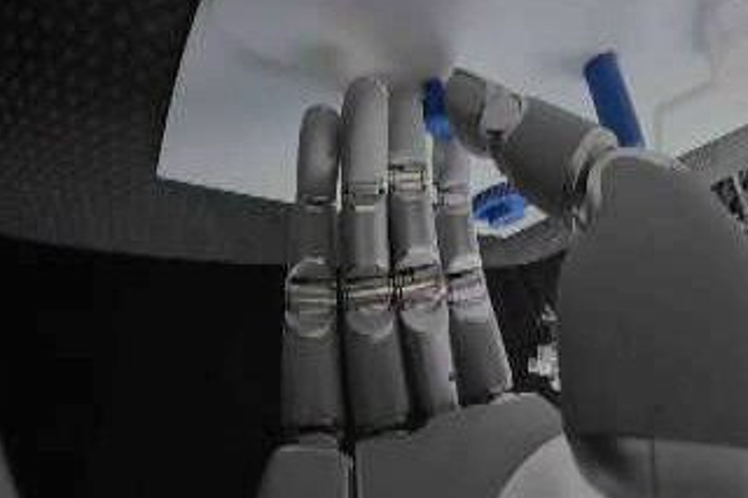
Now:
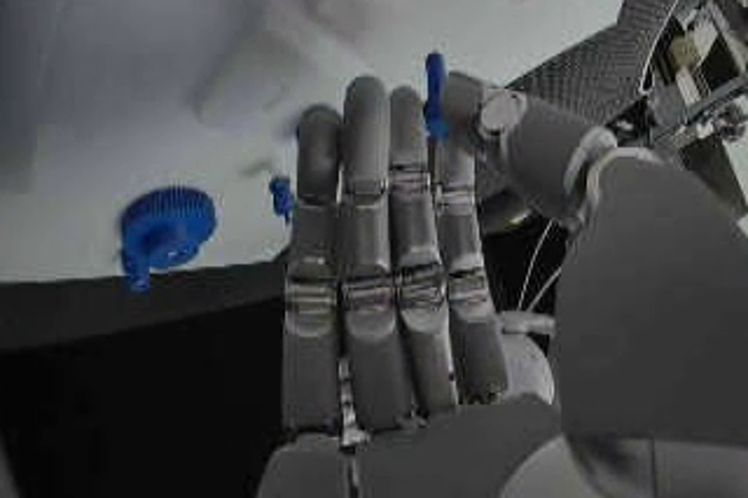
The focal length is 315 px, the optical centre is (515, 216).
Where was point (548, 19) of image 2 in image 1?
[739, 114]
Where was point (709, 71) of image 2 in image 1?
out of view
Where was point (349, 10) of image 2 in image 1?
[669, 114]
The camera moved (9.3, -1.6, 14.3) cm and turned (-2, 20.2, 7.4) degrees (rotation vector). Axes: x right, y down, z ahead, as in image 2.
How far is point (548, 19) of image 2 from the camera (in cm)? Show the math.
In image 1: (739, 114)
Lens distortion: too large to triangulate
Depth ≈ 19.3 cm
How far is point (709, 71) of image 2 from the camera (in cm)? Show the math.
In image 1: out of view, so can't triangulate
Depth ≈ 128.8 cm
